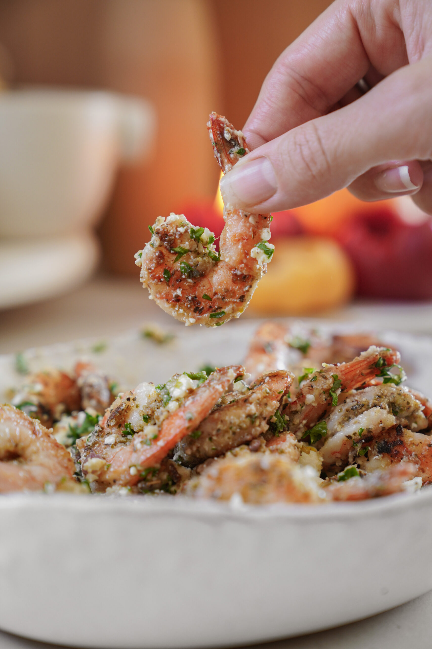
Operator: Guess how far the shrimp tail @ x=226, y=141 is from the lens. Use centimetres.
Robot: 29.9
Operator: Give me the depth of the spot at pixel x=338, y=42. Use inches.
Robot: 13.2
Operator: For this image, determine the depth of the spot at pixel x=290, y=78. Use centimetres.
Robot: 33.9
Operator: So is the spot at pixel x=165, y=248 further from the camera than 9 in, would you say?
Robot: Yes.
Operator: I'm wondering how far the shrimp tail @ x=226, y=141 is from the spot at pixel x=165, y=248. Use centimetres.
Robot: 4.0
